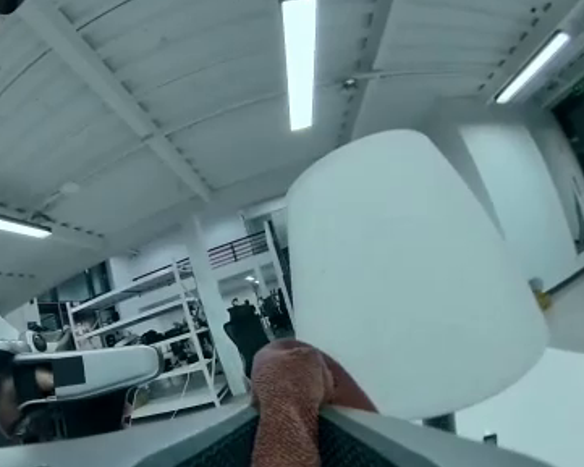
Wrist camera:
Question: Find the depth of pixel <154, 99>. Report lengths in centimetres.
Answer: 183.2

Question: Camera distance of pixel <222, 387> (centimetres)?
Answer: 268.3

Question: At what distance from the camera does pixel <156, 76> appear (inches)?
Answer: 65.0

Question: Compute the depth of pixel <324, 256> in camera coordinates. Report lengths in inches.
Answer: 6.8

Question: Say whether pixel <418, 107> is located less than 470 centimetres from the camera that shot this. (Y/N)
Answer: Y.

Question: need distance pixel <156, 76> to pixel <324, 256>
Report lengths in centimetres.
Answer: 220.3

